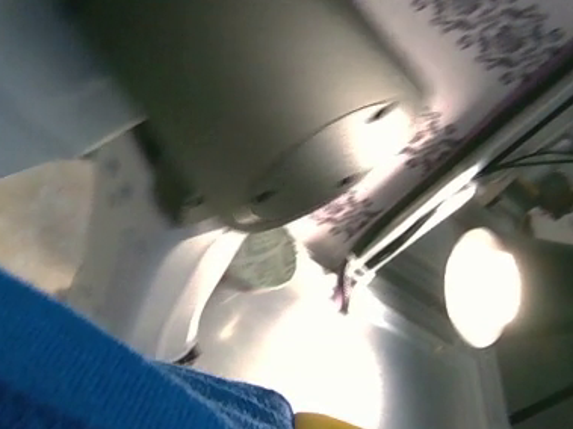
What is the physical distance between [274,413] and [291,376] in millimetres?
543

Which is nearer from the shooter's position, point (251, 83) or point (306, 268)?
point (251, 83)

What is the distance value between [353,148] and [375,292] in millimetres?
669

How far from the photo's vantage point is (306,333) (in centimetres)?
65.8

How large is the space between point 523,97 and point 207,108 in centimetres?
55.5

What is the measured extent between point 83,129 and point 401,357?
26.80 inches

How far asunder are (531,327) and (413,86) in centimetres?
49.3

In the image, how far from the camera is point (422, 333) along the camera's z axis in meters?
0.800

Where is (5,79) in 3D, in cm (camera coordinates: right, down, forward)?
(-4.7, -2.2, 9.9)

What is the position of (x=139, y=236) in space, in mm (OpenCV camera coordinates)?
(-52, 8, 213)

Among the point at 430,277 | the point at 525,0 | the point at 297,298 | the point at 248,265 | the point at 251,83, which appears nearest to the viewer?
the point at 251,83

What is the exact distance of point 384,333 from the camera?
749mm

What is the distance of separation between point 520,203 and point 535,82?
70.0 cm

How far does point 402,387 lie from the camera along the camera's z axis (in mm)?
708

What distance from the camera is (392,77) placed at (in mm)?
123

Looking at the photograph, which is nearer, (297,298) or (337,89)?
(337,89)

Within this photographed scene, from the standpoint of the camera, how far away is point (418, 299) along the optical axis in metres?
0.842

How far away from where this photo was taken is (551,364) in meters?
2.803

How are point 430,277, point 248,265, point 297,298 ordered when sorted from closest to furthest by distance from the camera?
1. point 248,265
2. point 297,298
3. point 430,277

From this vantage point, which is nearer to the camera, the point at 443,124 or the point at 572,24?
the point at 572,24

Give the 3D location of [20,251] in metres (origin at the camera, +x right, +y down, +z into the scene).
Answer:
(-0.225, 0.031, 0.501)

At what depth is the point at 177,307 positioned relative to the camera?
0.254 m

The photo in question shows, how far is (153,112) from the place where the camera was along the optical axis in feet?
0.321
